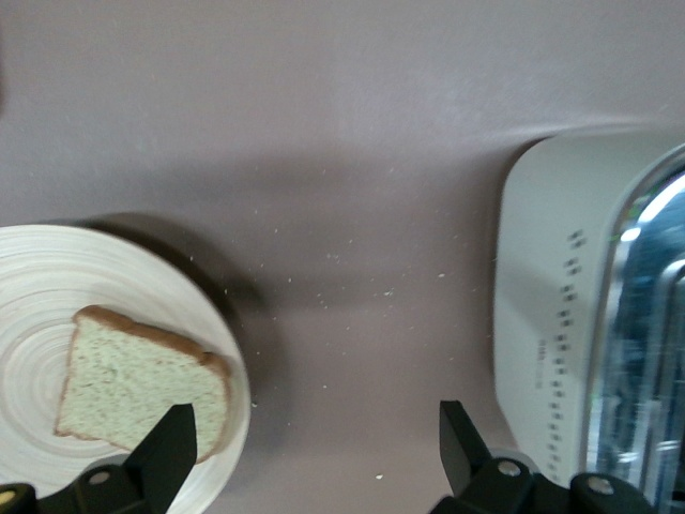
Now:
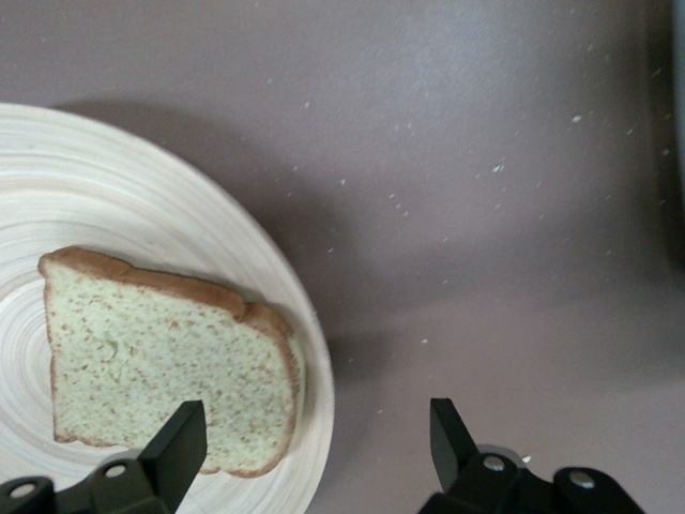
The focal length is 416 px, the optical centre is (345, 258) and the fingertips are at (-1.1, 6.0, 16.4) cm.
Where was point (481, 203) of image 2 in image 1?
[374, 311]
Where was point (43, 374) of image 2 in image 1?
[47, 388]
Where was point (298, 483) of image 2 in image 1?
[220, 467]
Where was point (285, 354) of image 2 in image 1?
[226, 386]
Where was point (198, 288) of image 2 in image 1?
[177, 341]
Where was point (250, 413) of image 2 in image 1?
[198, 422]
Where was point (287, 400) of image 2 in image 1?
[224, 414]
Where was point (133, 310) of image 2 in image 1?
[133, 351]
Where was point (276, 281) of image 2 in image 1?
[225, 341]
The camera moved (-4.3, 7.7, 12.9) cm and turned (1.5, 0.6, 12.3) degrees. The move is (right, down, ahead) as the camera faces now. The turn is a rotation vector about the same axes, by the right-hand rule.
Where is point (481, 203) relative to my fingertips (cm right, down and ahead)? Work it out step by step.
Match in image 1: (374, 311)
Lens distortion: small
Without the rotation = (374, 311) rotated by (-1.5, -0.6, -12.3) degrees = (382, 315)
Disparity in y = 315 − 203 = 112 px
Pixels from centre = 315 − 258 = 57 px
Depth = (focal length × move down − pixels from centre × move ahead) / disparity = (416 × 7.7 − 57 × 12.9) / 112 = (3203.2 − 735.3) / 112 = 2467.9 / 112 = 22.0 cm
Right of the camera = (x − centre x) × depth / focal length = (481 − 345) × 22.0 / 416 = 7.2 cm
Down from the camera = (y − centre y) × depth / focal length = (203 − 258) × 22.0 / 416 = -2.9 cm
Offset = (right, down, depth) − fingertips = (7.2, -2.9, 22.0) − (-1.1, 6.0, 16.4) = (8.3, -8.9, 5.6) cm
Would closing now pinch that exact spot? no
